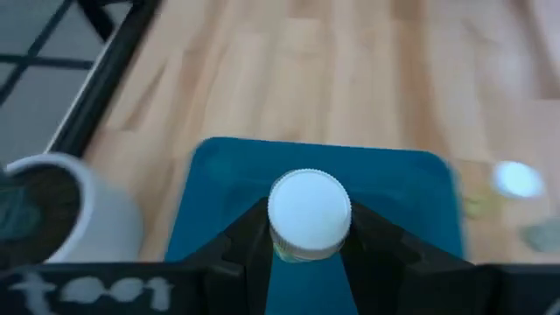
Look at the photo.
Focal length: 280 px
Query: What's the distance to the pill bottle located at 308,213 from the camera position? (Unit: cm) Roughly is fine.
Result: 9 centimeters, roughly.
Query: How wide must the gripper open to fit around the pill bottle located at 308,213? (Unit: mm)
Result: Something like 26 millimeters.
